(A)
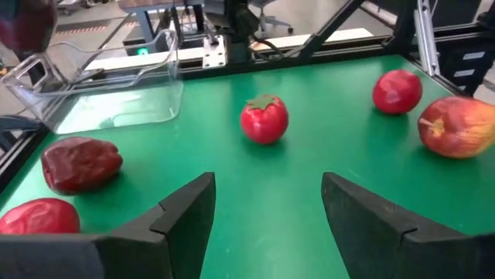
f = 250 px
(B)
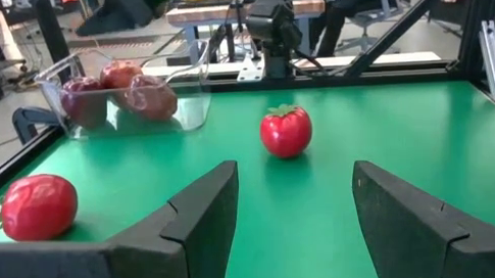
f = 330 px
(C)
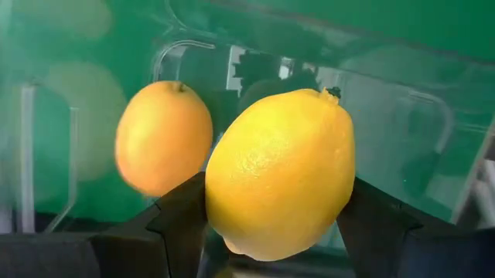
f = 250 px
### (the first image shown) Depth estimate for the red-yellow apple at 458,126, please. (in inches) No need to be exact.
The distance from the camera to the red-yellow apple at 458,126 is 11 inches.

